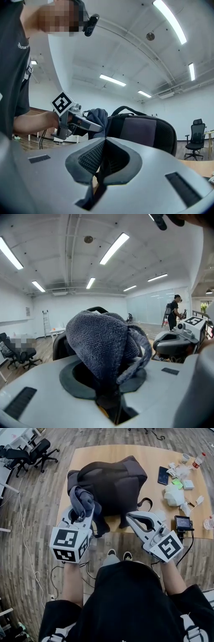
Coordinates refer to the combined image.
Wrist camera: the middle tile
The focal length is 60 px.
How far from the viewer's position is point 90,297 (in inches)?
184.95

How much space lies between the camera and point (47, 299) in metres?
3.19

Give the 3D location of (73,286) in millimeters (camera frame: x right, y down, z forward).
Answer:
(-2304, -2425, 3656)

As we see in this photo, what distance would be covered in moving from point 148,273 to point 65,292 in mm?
5868

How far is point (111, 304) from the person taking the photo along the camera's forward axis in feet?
18.11

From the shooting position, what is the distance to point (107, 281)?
14.565ft

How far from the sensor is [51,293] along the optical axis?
3281 mm

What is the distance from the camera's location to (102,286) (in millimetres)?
4755

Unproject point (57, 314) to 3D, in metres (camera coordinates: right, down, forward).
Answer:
(-3.421, -0.455, 3.631)

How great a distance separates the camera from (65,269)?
6.517ft

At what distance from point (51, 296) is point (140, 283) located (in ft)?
22.81

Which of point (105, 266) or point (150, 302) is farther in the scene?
point (150, 302)

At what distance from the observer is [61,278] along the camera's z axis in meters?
2.64

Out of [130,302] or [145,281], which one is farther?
[130,302]

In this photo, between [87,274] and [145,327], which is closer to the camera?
[87,274]

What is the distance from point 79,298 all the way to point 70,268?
7.493 ft

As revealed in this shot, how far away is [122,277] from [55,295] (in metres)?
4.94
